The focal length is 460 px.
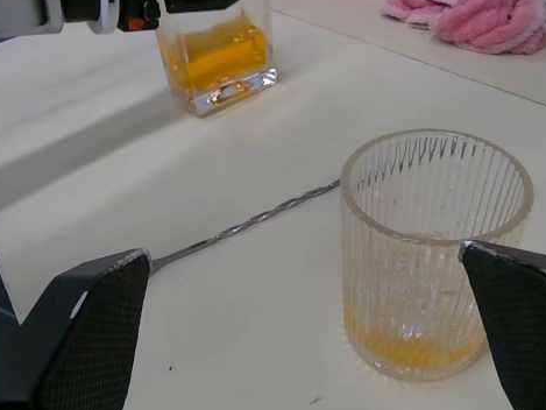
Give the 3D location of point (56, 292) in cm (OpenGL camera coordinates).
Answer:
(-3.4, -1.4, -6.9)

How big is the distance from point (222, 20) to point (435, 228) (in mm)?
266

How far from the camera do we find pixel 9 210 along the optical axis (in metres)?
0.346

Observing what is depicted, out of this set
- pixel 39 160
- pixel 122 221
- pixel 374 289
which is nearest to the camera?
pixel 374 289

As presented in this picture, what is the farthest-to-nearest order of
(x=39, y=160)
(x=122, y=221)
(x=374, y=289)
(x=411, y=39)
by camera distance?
(x=411, y=39)
(x=39, y=160)
(x=122, y=221)
(x=374, y=289)

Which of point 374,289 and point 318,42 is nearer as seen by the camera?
point 374,289

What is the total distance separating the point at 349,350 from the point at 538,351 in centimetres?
16.3

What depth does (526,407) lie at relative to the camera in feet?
0.260

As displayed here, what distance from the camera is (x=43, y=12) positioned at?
0.310 m

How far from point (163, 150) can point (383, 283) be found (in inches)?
10.26

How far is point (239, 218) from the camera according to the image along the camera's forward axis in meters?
0.312

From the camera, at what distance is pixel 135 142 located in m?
0.400

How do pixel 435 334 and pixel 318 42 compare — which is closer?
pixel 435 334

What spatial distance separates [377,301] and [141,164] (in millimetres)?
252

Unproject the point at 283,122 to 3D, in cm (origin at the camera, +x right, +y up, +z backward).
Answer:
(0.9, 7.1, -39.8)

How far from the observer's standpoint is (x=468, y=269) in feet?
0.334

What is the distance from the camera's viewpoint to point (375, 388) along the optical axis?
0.701ft

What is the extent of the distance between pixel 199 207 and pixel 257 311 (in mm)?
102

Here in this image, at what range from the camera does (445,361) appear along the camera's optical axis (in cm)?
20.2

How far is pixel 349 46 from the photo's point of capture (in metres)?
0.496

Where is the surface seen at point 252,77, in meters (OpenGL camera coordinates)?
(-0.020, 0.118, -0.428)

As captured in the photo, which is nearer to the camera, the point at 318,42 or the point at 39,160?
the point at 39,160

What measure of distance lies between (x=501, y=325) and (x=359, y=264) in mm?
98
